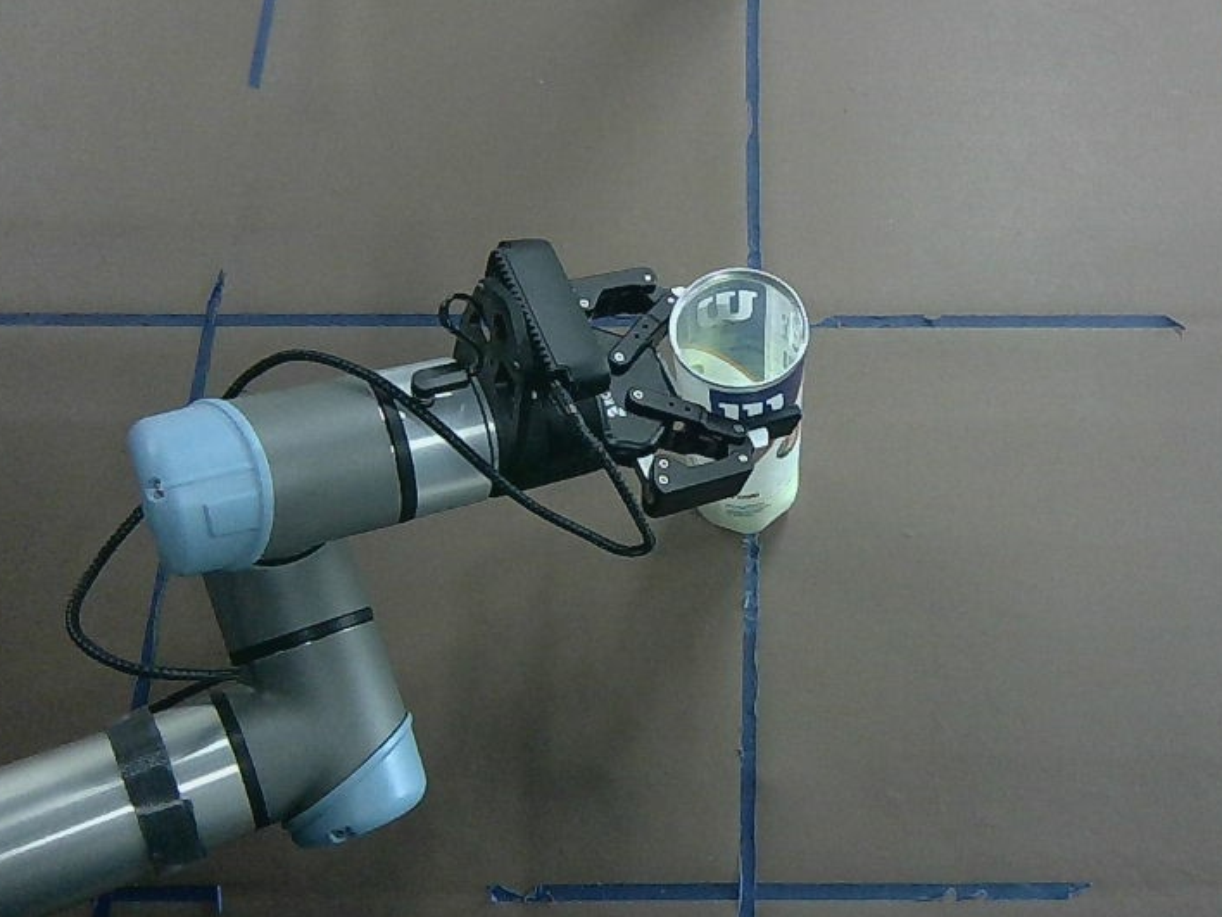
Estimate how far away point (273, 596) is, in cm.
62.0
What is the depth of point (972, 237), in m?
0.927
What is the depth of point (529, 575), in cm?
82.5
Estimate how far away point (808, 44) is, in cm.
98.4
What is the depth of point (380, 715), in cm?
63.5
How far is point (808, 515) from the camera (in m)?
0.850
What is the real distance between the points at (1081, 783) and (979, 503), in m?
0.199
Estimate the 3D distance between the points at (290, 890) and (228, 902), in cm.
3.8
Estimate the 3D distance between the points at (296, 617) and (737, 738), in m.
0.295
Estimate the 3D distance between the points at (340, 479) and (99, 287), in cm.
48.7
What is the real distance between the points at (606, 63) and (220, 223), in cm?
32.6
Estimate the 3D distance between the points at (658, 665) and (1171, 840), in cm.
34.8
